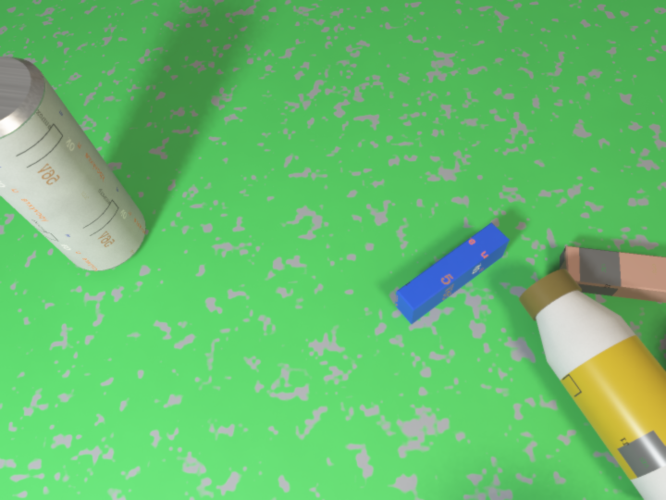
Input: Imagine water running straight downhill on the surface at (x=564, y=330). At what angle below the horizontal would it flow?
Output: 44°.
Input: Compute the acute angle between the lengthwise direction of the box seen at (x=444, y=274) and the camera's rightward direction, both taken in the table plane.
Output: 36°.
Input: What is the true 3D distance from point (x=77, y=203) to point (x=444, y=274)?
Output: 8.0 inches.
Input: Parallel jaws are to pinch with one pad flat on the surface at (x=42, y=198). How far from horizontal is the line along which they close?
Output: 0°.
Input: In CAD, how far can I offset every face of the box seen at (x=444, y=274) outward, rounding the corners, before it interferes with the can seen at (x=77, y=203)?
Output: 6.6 inches.
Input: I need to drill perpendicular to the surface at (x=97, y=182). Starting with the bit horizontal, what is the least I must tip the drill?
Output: 0°.
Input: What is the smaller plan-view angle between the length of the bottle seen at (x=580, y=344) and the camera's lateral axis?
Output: 64°.
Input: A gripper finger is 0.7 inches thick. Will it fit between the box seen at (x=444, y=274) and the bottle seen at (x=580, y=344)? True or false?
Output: True.
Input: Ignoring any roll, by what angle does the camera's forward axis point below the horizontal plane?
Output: 62°.
